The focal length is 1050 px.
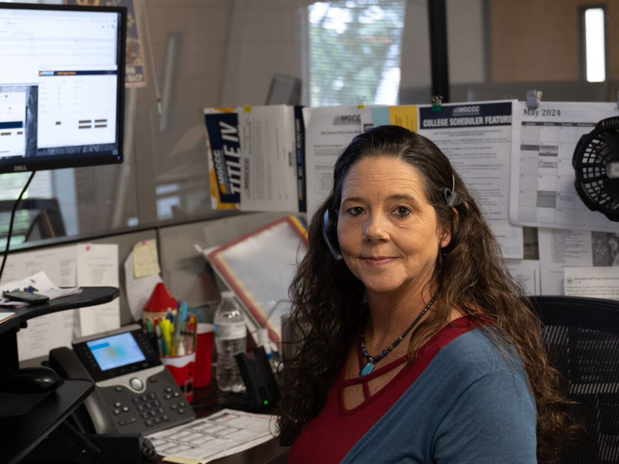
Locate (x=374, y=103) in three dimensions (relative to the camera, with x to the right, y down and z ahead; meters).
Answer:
(0.19, -0.37, 3.00)

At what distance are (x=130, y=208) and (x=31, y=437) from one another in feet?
3.34

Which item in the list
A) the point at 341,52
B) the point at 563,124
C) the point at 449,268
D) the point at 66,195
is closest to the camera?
the point at 449,268

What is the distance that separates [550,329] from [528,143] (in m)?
0.53

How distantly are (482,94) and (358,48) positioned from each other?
46 centimetres

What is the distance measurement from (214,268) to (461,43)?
1684mm

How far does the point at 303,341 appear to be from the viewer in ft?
5.30

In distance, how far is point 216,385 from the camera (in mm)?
2221

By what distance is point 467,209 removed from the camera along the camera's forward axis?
1508mm

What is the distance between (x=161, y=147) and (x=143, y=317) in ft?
1.52

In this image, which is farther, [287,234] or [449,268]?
[287,234]

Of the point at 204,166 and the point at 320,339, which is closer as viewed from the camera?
the point at 320,339

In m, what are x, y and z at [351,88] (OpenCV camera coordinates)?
(0.13, -0.45, 3.26)

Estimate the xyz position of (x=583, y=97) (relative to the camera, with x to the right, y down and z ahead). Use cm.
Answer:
(87, -43, 333)

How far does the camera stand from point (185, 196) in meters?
2.60

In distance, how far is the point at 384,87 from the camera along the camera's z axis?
11.0 ft

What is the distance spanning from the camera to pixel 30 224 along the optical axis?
230cm

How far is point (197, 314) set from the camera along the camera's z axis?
7.70 ft

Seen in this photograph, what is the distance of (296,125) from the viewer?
2.31m

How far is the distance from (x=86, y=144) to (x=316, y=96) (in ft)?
3.92

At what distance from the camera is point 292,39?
3103mm

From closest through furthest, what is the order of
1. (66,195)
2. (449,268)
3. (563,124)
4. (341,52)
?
(449,268), (563,124), (66,195), (341,52)

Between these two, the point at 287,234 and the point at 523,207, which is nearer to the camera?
the point at 523,207
